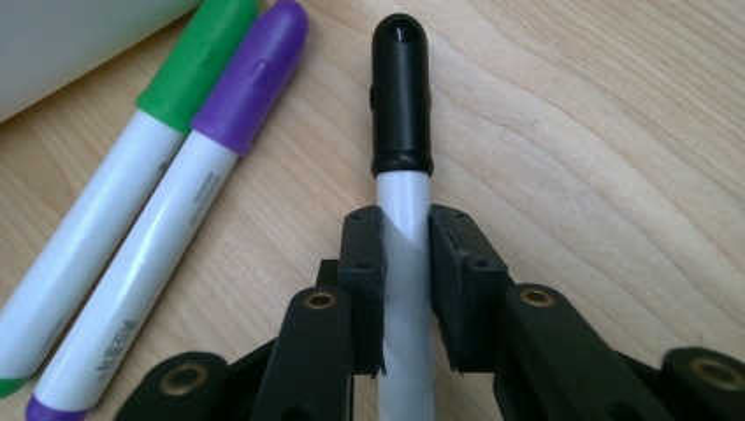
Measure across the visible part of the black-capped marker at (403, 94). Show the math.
Physical size ≈ 1.3 cm
Opposite edges: (370, 96), (428, 94)
Apparent size = √((428 - 370)² + (96 - 94)²) = 58 px
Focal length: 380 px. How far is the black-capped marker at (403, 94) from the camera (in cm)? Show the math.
Depth = focal length · physical size / apparent size = 380 · 1.3 / 58 = 8.5 cm
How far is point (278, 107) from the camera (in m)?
0.118
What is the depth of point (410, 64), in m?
0.087
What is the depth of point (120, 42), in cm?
10.9
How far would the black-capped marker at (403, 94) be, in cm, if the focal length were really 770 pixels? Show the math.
Depth = focal length · physical size / apparent size = 770 · 1.3 / 58 = 17.3 cm
